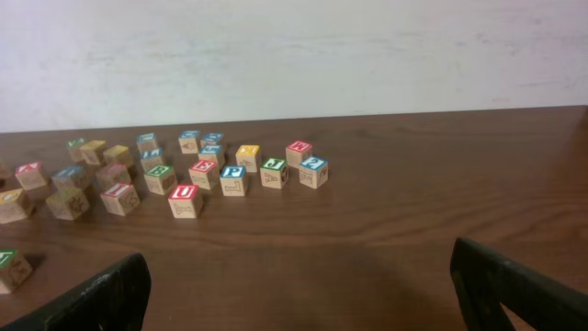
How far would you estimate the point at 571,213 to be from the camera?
33.7cm

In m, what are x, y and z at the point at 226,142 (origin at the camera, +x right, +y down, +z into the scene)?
(-0.117, -0.038, 0.543)

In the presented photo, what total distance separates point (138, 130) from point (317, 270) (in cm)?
50.9

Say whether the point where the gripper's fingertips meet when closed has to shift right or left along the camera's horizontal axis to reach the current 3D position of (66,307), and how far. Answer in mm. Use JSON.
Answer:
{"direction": "left", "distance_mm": 46}

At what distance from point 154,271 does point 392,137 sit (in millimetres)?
417

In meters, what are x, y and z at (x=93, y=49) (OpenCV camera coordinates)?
(-0.377, -0.219, 0.563)

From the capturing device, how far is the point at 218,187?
16.84 inches

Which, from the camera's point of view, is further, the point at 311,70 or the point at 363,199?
the point at 311,70

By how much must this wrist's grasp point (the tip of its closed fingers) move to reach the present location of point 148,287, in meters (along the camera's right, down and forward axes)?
(-0.043, 0.003, -0.005)

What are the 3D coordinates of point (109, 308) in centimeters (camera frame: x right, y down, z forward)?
(-4.4, 3.5, 7.1)

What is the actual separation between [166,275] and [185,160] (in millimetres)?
238

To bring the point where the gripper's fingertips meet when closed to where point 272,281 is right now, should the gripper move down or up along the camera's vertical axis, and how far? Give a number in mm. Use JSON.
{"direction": "down", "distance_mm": 79}

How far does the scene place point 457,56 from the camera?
55.2cm

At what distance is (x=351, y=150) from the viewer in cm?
49.3

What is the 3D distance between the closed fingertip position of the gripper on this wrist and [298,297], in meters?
0.197

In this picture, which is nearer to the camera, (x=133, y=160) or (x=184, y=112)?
(x=133, y=160)

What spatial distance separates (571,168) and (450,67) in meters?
0.257

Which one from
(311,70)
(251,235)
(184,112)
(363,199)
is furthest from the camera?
(184,112)

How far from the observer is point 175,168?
479 mm

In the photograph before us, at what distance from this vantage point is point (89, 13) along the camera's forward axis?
53.0 centimetres

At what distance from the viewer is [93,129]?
2.111ft

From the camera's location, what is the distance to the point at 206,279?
0.293 metres

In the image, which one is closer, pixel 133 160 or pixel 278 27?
pixel 133 160

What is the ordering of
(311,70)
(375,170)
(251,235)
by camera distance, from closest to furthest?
(251,235)
(375,170)
(311,70)

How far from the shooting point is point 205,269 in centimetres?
30.4

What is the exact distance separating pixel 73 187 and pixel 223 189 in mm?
223

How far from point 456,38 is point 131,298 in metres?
0.628
